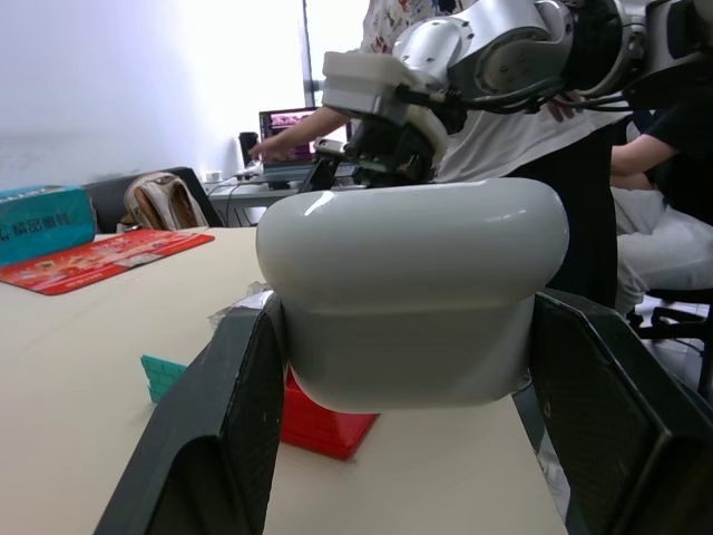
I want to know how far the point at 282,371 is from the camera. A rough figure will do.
Around 9 centimeters
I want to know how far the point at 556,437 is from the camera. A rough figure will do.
Around 8 centimeters
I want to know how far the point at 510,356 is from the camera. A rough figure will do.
Around 9 centimeters
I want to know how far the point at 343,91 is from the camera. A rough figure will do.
Around 27 centimeters
